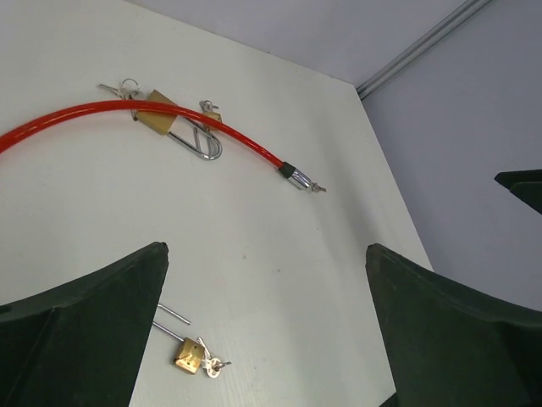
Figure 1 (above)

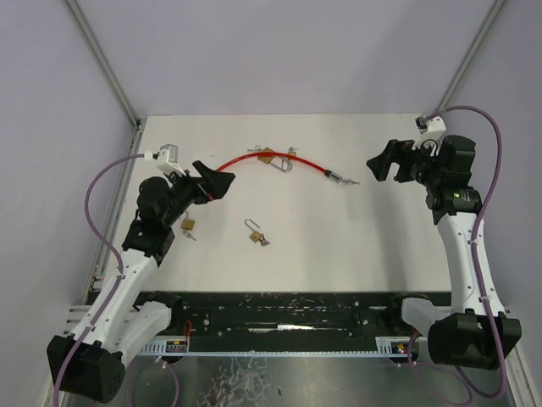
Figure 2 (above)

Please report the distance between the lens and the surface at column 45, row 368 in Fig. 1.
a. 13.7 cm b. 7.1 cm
b
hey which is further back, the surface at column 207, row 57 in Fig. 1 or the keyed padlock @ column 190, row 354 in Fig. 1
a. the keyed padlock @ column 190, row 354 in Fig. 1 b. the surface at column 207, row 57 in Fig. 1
b
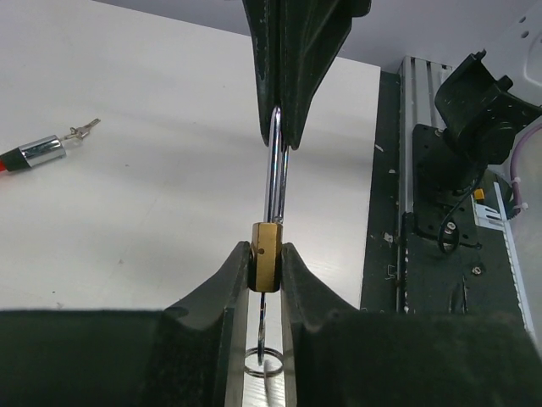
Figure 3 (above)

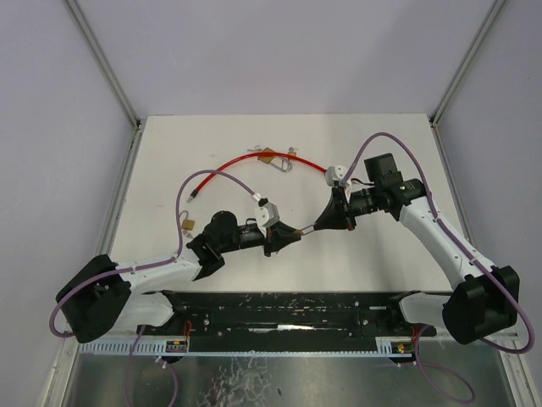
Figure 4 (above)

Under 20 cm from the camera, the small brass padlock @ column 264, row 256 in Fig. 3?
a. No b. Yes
b
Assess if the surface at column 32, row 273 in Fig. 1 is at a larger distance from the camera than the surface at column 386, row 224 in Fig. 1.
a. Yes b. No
b
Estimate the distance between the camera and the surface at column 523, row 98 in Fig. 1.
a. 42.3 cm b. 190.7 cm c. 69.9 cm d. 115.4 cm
c
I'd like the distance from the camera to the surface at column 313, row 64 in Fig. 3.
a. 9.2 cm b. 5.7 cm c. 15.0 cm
c
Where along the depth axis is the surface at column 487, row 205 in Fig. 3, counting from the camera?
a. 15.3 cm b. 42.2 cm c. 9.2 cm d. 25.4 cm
b
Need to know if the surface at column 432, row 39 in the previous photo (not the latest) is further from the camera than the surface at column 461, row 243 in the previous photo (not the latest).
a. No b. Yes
b
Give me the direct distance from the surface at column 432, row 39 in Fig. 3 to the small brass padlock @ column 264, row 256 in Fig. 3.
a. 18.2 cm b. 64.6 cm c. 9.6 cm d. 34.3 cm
b
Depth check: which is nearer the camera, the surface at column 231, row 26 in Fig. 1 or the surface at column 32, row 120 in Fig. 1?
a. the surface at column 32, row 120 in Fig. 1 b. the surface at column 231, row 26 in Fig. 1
a
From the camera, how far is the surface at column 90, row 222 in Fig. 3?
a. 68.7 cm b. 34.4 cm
b
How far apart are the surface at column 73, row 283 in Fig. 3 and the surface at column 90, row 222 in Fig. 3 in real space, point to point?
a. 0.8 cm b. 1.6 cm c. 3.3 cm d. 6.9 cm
d
